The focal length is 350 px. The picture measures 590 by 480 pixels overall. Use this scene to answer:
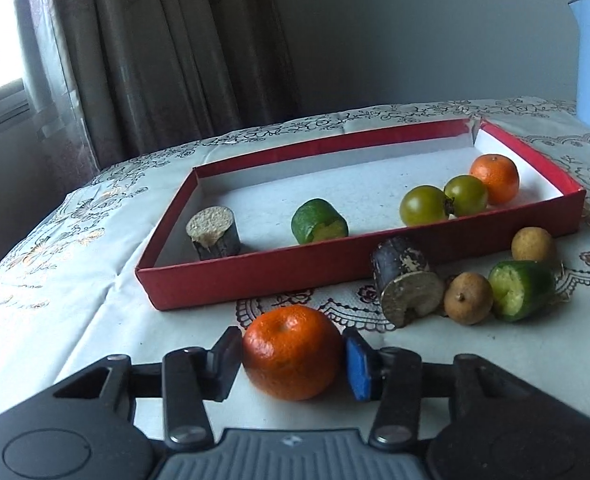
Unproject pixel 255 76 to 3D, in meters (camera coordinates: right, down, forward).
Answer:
(-0.133, -0.557, 1.097)

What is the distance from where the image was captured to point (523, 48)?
797 millimetres

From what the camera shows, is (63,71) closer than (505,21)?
Yes

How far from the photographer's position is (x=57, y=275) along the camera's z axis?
292mm

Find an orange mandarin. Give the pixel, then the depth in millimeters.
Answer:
(495, 178), 231 millimeters

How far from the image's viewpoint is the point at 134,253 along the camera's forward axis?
0.294 m

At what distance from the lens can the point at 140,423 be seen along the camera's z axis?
14.3 centimetres

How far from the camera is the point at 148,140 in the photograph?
0.721 meters

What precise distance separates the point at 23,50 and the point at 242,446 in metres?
0.901

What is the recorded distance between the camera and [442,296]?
166 millimetres

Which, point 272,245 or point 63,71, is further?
point 63,71

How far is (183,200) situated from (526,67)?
111.1cm

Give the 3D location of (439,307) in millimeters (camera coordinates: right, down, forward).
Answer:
(78, 36, 174)

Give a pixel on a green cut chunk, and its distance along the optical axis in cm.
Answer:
[520, 290], 14.3 cm

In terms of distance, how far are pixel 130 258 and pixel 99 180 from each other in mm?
393

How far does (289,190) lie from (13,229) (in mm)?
722

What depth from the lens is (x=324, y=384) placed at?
12.9 cm

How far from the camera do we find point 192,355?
101 millimetres

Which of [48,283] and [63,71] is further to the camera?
[63,71]
